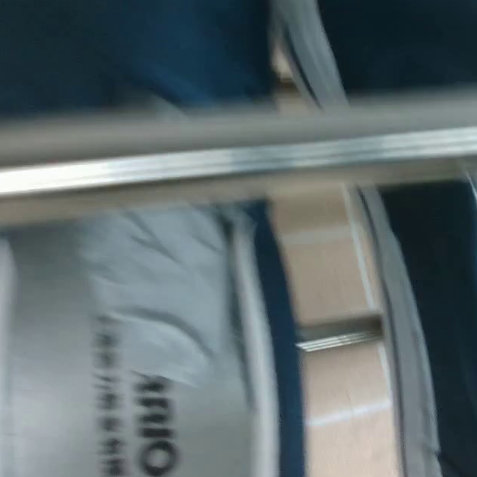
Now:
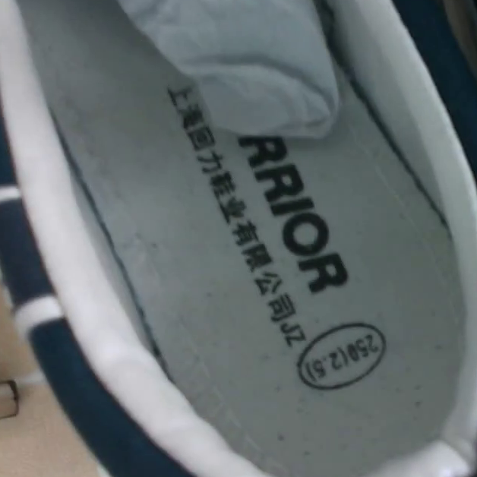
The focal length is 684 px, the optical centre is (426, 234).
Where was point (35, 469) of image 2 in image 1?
out of view
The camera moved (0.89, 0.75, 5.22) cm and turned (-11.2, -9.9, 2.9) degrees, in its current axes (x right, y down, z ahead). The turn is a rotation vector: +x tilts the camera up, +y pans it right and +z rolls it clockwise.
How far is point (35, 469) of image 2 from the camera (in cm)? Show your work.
Same point in image 1: out of view, so can't triangulate
Depth by eye ~ 21.9 cm
